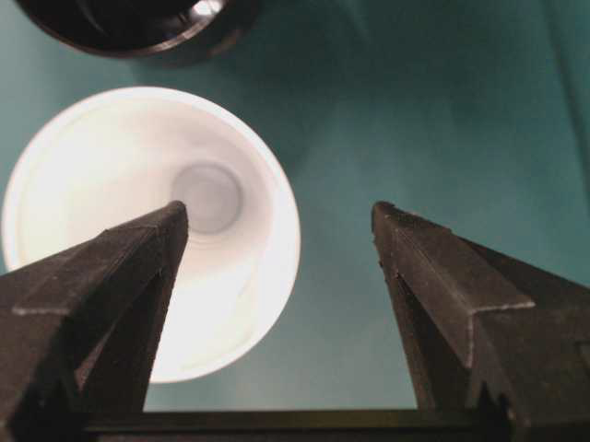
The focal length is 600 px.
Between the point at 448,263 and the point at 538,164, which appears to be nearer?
the point at 448,263

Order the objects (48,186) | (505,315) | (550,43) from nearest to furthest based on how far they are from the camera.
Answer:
(505,315), (48,186), (550,43)

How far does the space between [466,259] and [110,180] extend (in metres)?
0.131

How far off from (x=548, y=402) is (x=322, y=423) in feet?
0.087

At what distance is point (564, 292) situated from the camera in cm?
9.0

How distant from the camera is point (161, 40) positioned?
0.226m

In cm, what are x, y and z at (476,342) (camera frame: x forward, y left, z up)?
(8.4, -2.6, -1.6)

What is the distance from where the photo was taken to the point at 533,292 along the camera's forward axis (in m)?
0.091

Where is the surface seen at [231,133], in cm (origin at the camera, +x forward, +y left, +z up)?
(17.4, 1.7, 2.8)

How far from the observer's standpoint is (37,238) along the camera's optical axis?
169 millimetres

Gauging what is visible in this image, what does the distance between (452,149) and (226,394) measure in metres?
0.137

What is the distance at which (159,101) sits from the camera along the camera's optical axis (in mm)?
160

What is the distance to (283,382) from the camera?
0.823 feet

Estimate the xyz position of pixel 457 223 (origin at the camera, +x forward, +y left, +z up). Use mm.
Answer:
(235, -65, 3)

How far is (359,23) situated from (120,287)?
16.0 centimetres

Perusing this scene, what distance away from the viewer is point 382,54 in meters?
0.226

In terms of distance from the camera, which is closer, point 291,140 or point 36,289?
point 36,289

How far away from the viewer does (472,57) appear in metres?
0.225

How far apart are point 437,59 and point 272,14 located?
0.211 ft

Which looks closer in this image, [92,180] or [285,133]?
[92,180]

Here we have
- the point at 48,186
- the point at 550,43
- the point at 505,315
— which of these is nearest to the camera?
the point at 505,315

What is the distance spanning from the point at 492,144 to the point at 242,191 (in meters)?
0.098

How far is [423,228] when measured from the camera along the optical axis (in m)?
0.124
